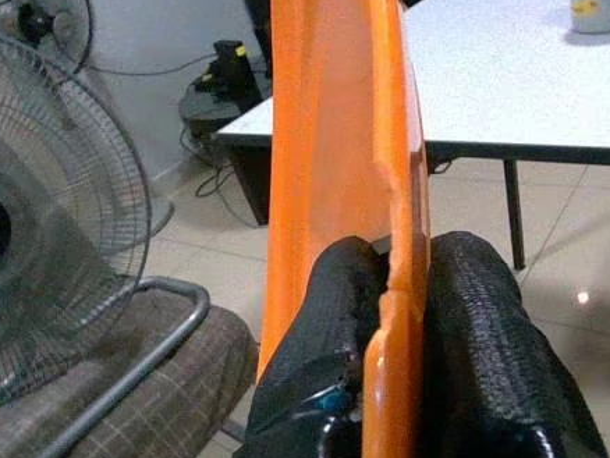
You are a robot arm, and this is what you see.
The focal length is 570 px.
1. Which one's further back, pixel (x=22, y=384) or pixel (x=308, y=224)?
pixel (x=22, y=384)
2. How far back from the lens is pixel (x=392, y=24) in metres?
0.074
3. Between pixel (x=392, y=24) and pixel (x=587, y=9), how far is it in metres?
0.561
